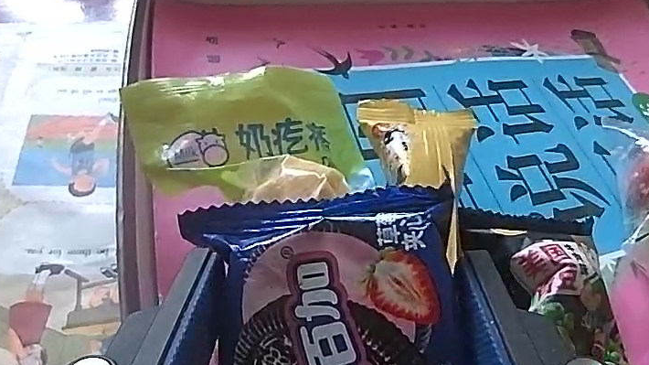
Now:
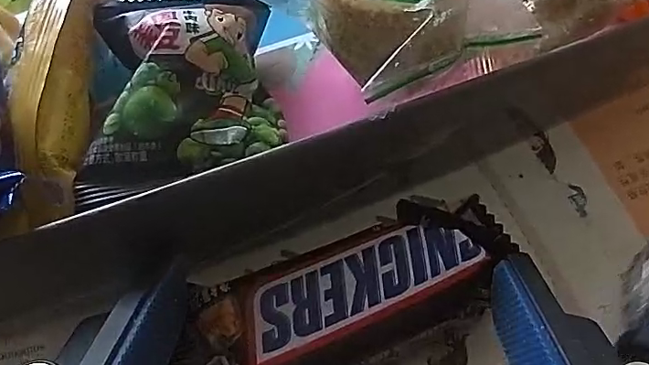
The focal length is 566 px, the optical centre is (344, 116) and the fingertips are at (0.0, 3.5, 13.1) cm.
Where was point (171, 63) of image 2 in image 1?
[569, 304]
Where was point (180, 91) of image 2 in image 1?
[574, 331]
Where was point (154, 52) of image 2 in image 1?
[555, 291]
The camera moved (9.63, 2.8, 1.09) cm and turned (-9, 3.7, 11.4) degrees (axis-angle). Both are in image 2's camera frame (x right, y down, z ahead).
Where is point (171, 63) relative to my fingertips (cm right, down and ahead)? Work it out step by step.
Match in image 1: (569, 304)
Lens distortion: too large to triangulate
Depth ≈ 12.9 cm
Right of the camera ≈ -4.1 cm
Down from the camera ≈ -1.3 cm
Offset = (right, down, depth) - fingertips = (-4.1, -1.3, 12.9) - (0.0, 3.5, 13.1) = (-4.1, -4.8, -0.2) cm
Between the fingers? no
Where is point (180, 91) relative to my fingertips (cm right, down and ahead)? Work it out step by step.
Match in image 1: (574, 331)
Lens distortion: too large to triangulate
Depth ≈ 12.8 cm
Right of the camera = (x - centre x) × depth / focal length = (180 - 344) × 12.8 / 566 = -3.7 cm
Down from the camera = (y - centre y) × depth / focal length = (91 - 116) × 12.8 / 566 = -0.6 cm
Offset = (right, down, depth) - fingertips = (-3.7, -0.6, 12.8) - (0.0, 3.5, 13.1) = (-3.7, -4.1, -0.3) cm
Between the fingers? no
